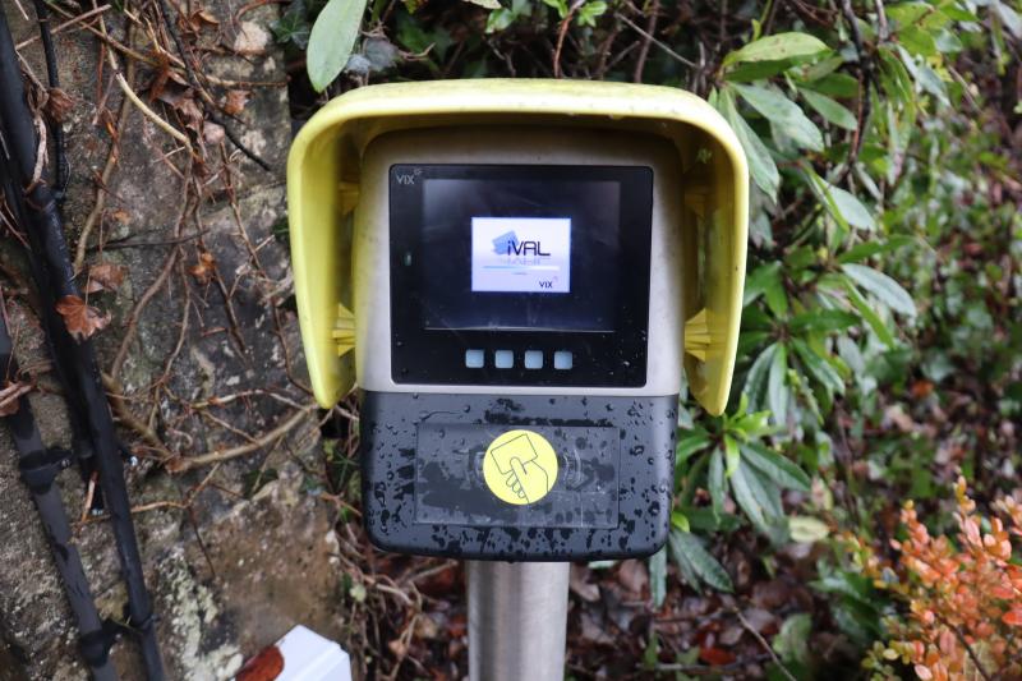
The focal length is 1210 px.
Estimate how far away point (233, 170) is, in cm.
86.4
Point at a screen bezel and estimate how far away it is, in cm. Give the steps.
Position in the image: (585, 345)
Endpoints: (391, 291), (647, 291)
Size in pixels = 647 - 391 = 256 px
Real size ≈ 14.9 cm
Depth = focal length * real size / size in pixels = 1210 * 14.9 / 256 = 70.4 cm
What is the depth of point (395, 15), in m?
0.966
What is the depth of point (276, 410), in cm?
94.3
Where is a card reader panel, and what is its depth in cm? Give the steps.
Position in the image: (472, 509)
Endpoints: (364, 473), (671, 475)
Size in pixels = sqrt((671 - 364)^2 + (475 - 473)^2) = 307 px
Real size ≈ 17.6 cm
Depth = focal length * real size / size in pixels = 1210 * 17.6 / 307 = 69.4 cm
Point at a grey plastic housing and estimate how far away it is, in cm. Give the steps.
Position in the image: (518, 155)
Endpoints: (354, 239), (678, 242)
Size in pixels = sqrt((678 - 354)^2 + (242 - 239)^2) = 324 px
Real size ≈ 18.7 cm
Depth = focal length * real size / size in pixels = 1210 * 18.7 / 324 = 69.8 cm
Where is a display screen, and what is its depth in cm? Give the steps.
Position in the image: (520, 252)
Endpoints: (420, 252), (617, 254)
Size in pixels = sqrt((617 - 420)^2 + (254 - 252)^2) = 197 px
Real size ≈ 11.3 cm
Depth = focal length * real size / size in pixels = 1210 * 11.3 / 197 = 69.4 cm
